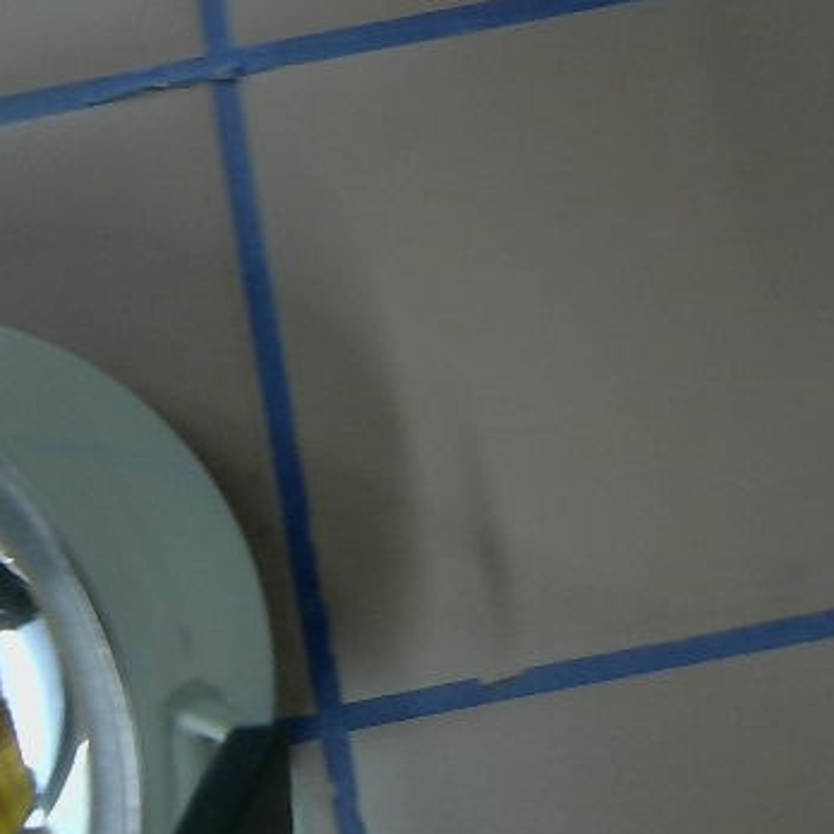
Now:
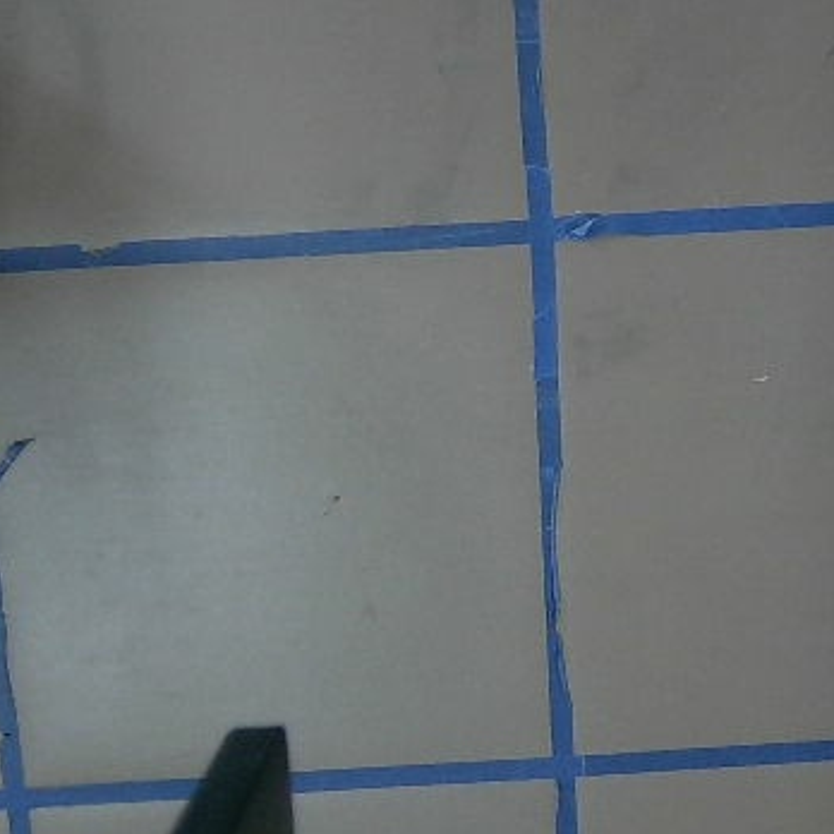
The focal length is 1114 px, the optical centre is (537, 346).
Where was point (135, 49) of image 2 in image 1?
[524, 448]
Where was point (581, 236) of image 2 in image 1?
out of view
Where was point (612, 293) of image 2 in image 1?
out of view
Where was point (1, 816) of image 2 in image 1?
out of view
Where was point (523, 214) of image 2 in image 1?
out of view
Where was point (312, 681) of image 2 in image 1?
out of view
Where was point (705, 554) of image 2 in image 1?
out of view
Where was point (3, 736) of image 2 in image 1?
out of view
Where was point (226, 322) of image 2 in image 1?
[656, 744]
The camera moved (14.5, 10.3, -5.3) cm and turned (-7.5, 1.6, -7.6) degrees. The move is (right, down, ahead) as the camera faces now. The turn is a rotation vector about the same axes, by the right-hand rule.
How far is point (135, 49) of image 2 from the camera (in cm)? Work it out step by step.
In image 1: (524, 448)
Lens distortion: small
Corrected for the turn = (524, 448) rotated by (7.5, -1.6, 7.6) degrees = (489, 298)
Parallax in x = 489 − 135 = 354 px
Pixels from centre = 489 − 537 = -48 px
Depth = (focal length × move right − pixels from centre × move ahead) ÷ parallax = (1114 × 14.5 − (-48) × (-5.3)) ÷ 354 = (16153 − 254.4) ÷ 354 = 15898.6 ÷ 354 = 44.9 cm
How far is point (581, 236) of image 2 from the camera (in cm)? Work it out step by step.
In image 1: out of view, so can't triangulate
Depth by eye ≈ 46.2 cm
